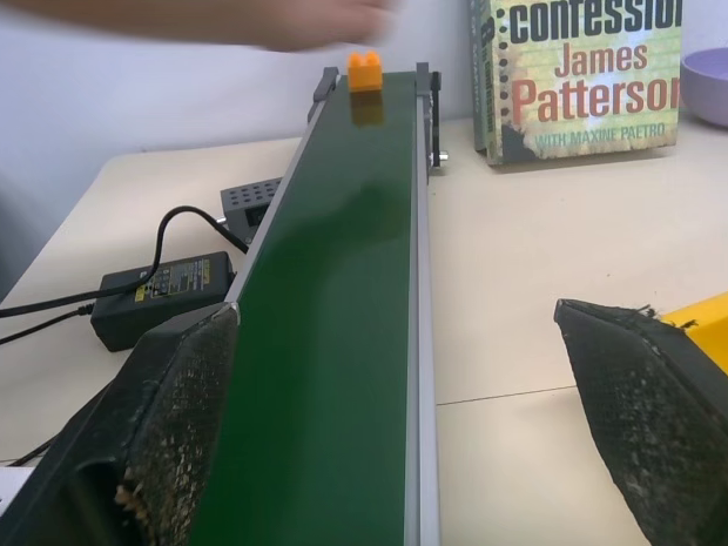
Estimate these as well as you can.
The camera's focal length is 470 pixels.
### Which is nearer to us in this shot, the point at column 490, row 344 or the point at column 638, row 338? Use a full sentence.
Of the point at column 490, row 344 and the point at column 638, row 338, the shallower in depth is the point at column 638, row 338.

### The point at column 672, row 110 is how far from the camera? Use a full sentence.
The point at column 672, row 110 appears at a camera distance of 0.431 metres.

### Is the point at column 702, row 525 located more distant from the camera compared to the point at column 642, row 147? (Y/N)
N

